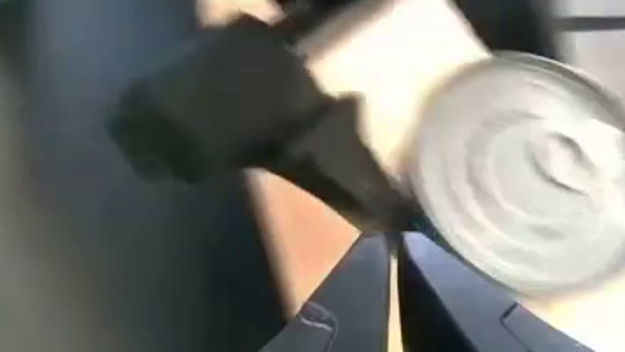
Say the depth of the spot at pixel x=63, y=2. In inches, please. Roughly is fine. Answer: 19 in.
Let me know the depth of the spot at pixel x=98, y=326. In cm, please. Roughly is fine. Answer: Roughly 36 cm from the viewpoint.
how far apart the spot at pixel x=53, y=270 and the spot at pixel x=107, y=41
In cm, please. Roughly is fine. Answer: It's about 20 cm.
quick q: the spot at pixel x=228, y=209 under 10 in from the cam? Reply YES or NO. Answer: NO.
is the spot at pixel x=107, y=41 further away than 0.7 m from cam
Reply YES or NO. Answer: NO.
